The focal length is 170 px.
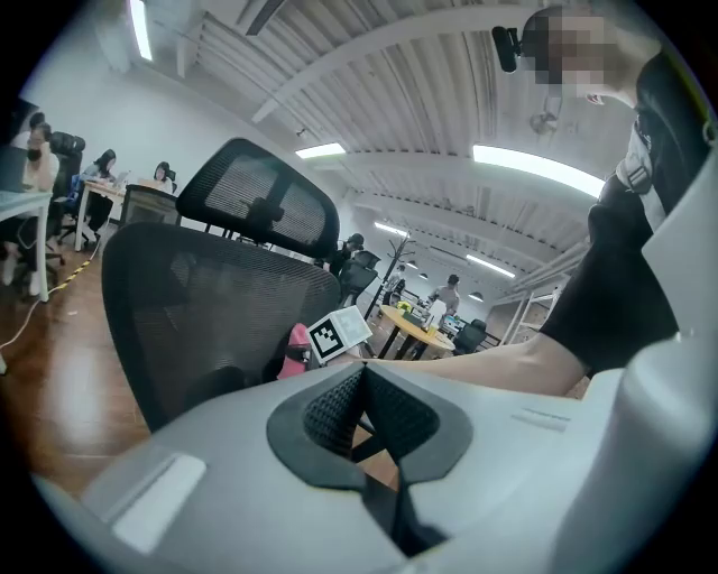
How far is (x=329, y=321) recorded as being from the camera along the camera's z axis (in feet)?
0.87

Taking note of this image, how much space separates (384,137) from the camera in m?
2.03

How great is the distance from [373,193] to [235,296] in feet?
14.73

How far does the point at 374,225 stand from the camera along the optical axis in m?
4.56

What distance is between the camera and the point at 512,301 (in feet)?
12.18

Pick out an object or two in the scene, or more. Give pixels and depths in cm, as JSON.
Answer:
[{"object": "backrest", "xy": [214, 325], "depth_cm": 23.7}, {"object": "cloth", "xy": [298, 333], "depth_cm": 37.1}]

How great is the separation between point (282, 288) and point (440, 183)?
121.42 inches

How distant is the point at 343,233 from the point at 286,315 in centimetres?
468.4

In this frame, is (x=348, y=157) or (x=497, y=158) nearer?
(x=497, y=158)

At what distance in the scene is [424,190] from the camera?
9.557 feet

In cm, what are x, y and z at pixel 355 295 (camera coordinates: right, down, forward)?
(-8.1, 14.9, 193.2)

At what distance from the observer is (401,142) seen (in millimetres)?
2008

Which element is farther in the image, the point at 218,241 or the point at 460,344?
the point at 460,344

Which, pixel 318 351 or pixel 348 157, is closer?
pixel 318 351

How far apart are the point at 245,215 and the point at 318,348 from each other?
27.8 cm

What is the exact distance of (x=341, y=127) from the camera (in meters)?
2.12

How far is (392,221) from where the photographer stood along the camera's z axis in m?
4.55

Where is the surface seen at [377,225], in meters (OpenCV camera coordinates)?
(0.418, -1.545, 4.464)
